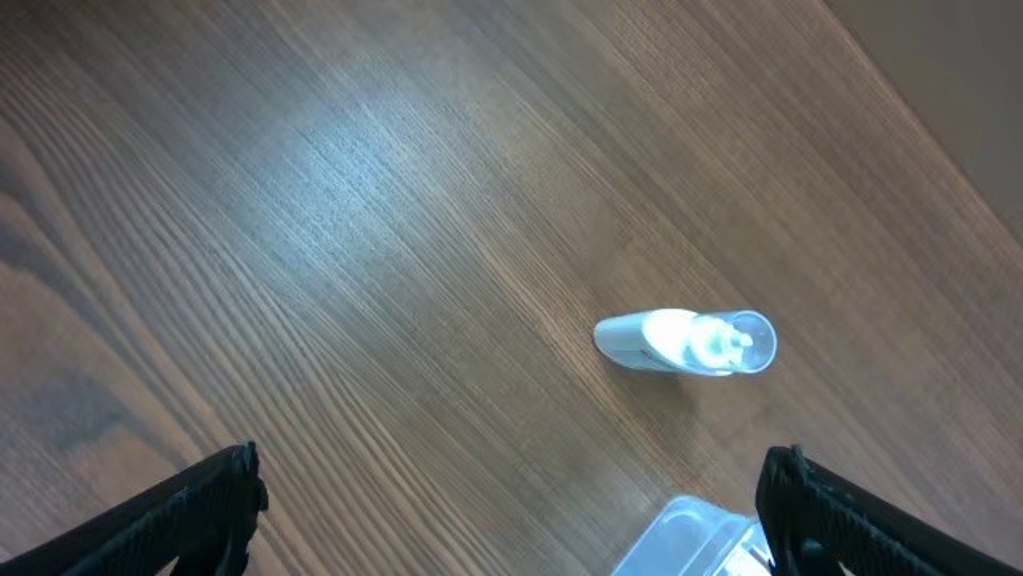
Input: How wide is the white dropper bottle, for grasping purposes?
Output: about 0.033 metres
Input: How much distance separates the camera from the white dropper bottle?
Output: about 0.282 metres
